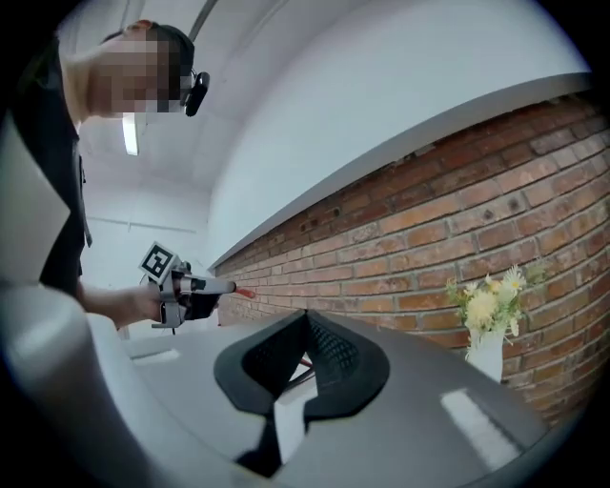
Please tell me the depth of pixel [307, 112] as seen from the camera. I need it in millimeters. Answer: Roughly 526 mm.
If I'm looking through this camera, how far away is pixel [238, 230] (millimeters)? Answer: 946 mm.
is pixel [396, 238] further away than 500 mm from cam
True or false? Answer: False.
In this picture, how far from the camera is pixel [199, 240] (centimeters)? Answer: I'd say 213.9 cm.
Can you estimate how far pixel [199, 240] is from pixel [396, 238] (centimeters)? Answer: approx 276.8 cm
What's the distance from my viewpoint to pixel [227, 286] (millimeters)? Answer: The camera is 257 mm from pixel [227, 286].
